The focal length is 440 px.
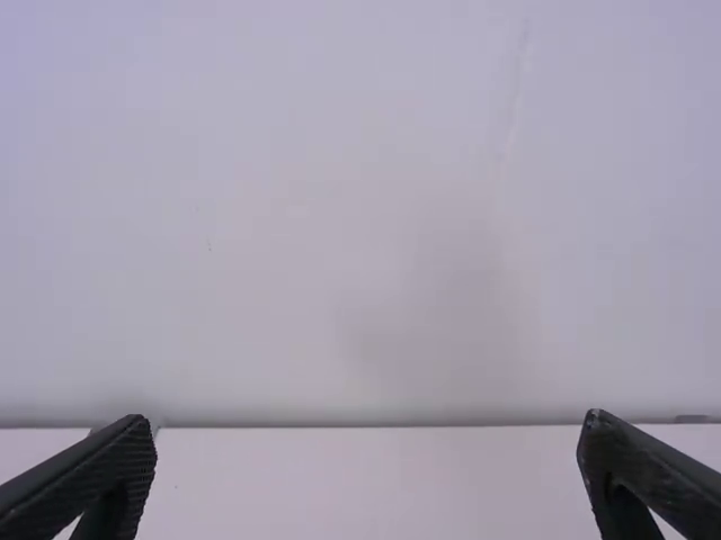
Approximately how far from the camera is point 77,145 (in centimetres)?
28.3

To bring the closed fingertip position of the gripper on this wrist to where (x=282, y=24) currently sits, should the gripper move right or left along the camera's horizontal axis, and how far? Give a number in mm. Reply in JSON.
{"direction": "left", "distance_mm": 45}

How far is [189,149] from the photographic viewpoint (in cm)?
28.4

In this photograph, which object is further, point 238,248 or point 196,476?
point 196,476

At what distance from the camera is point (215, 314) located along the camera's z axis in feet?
1.208

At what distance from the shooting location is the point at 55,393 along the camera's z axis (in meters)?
0.430

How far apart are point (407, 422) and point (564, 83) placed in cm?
33.4

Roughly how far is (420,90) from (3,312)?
38.1cm

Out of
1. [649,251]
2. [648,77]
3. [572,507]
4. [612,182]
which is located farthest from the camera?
[572,507]

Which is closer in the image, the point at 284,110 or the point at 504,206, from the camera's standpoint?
the point at 284,110

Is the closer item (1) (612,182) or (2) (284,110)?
(2) (284,110)

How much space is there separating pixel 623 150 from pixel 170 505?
442 mm

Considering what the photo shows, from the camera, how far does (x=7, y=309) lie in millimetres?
368

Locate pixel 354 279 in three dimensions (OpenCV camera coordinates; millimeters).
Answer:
(-6, 3, 345)

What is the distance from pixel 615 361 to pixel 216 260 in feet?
1.182

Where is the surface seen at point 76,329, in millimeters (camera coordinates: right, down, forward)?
(-248, 47, 380)

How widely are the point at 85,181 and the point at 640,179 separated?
1.237ft

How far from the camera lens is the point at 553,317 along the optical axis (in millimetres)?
369

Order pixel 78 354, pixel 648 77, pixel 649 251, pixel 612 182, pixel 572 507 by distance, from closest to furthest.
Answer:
pixel 648 77, pixel 612 182, pixel 649 251, pixel 572 507, pixel 78 354

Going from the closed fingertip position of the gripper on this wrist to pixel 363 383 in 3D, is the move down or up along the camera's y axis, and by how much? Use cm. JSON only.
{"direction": "down", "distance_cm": 6.7}

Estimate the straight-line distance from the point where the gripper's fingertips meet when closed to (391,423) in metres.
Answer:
0.376

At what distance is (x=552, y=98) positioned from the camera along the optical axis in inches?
10.43

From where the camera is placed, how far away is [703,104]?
10.54 inches

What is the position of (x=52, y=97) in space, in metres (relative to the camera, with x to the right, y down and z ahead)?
(-0.188, -0.108, 0.265)

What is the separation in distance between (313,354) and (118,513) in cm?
31.3

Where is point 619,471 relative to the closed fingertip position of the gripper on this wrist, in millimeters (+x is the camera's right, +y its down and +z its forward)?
(46, 1, -15)

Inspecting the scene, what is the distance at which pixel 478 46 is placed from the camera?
0.248 metres
